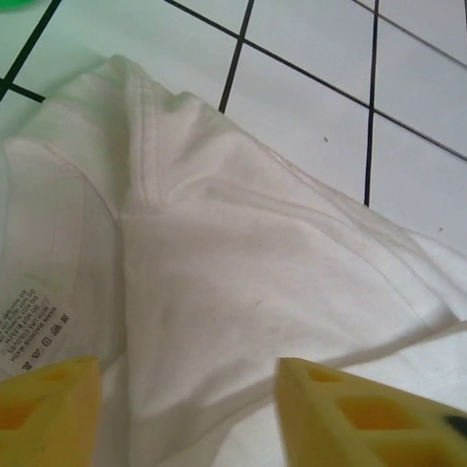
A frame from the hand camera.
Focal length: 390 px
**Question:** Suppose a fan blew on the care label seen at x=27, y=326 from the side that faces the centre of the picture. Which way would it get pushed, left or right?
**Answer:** left

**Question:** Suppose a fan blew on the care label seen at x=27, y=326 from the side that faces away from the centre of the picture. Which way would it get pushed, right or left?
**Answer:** right

